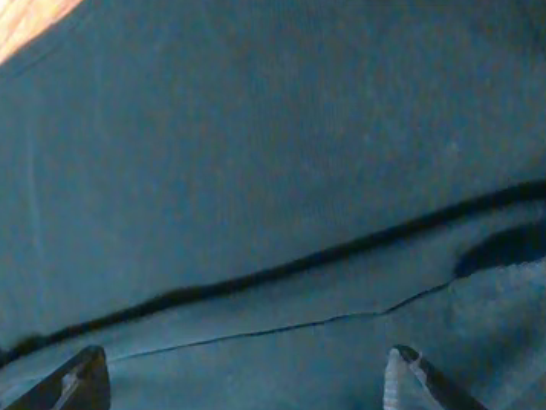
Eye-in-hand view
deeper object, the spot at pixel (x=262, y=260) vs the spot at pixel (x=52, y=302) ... spot at pixel (x=52, y=302)
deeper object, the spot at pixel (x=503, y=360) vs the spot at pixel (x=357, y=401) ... spot at pixel (x=357, y=401)
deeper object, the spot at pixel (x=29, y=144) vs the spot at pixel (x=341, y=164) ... spot at pixel (x=29, y=144)
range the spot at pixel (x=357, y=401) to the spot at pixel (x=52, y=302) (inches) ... 7.8
